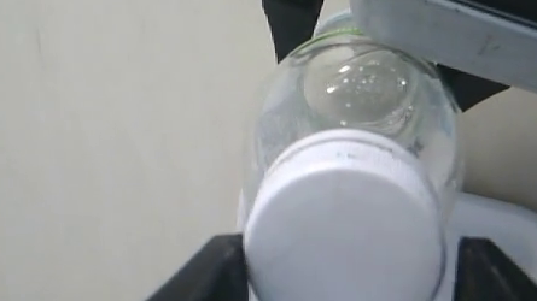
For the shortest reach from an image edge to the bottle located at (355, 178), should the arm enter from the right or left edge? right
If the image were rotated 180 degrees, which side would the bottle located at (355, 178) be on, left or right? left
